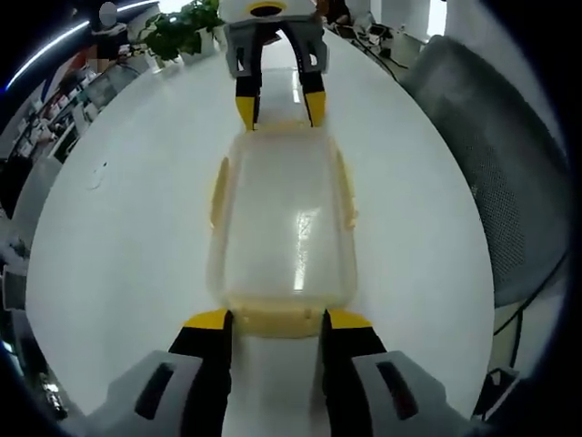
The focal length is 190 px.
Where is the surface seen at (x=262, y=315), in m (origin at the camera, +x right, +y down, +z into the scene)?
(-0.016, 0.061, 0.114)

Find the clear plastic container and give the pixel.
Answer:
(282, 222)

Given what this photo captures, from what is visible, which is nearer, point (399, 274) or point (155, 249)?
point (399, 274)

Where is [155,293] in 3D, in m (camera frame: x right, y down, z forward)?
(-0.121, 0.067, 0.139)

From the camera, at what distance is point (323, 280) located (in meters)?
0.12

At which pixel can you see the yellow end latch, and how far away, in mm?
(276,322), 112 mm

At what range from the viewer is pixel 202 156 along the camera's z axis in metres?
0.21

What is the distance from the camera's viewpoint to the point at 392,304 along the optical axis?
122 millimetres

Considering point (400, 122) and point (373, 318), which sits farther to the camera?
point (400, 122)

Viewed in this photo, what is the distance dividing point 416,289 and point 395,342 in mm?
46

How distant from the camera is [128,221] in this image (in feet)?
0.58

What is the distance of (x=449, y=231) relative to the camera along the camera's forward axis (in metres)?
0.14

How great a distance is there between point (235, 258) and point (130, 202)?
0.600 ft

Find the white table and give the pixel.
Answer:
(117, 237)

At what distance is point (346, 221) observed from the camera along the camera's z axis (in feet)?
0.47

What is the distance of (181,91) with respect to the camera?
1.087 ft

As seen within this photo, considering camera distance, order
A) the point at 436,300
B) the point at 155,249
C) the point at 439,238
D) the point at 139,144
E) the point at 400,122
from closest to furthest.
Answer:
1. the point at 436,300
2. the point at 439,238
3. the point at 155,249
4. the point at 400,122
5. the point at 139,144

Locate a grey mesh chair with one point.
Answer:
(472, 154)

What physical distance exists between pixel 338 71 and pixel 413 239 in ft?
1.17

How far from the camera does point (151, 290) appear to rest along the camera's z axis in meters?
0.14

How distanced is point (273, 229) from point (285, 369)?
0.349 ft
